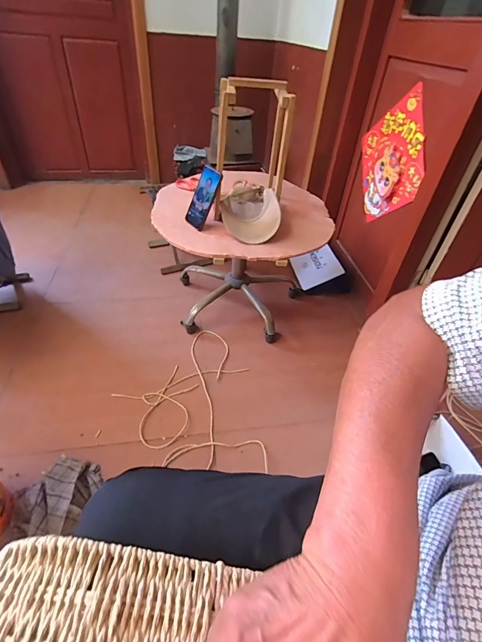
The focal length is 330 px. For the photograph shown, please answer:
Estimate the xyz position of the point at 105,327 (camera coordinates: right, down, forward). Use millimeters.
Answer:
(-466, 20, 1120)

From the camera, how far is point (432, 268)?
104.3 cm

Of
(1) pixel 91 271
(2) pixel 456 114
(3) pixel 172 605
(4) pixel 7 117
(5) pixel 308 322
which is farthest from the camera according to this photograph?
(4) pixel 7 117

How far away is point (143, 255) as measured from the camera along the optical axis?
1.513 meters

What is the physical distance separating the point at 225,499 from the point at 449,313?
0.935ft

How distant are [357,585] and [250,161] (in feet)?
5.100

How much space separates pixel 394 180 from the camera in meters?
1.053

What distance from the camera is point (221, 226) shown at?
0.911 meters

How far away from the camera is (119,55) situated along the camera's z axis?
155.4 cm

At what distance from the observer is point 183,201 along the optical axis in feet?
3.272

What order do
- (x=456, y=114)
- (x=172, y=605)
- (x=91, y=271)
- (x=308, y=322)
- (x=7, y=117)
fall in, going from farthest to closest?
(x=7, y=117) > (x=91, y=271) > (x=308, y=322) > (x=456, y=114) > (x=172, y=605)

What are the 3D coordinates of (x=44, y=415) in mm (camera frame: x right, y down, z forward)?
(-541, 259, 908)

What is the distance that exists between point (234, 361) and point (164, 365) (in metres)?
0.225

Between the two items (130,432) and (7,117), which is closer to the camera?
(130,432)

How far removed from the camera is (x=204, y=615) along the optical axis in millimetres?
259

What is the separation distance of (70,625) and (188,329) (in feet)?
3.091

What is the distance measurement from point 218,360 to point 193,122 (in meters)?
1.377

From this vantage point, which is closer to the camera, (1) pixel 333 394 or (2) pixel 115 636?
(2) pixel 115 636

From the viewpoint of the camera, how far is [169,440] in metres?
0.887

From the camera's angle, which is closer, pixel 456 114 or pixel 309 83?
pixel 456 114

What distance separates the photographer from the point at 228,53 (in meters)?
1.384

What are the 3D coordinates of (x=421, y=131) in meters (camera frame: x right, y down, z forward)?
(0.524, -0.553, 0.942)

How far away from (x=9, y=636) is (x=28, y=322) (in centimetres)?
103.5
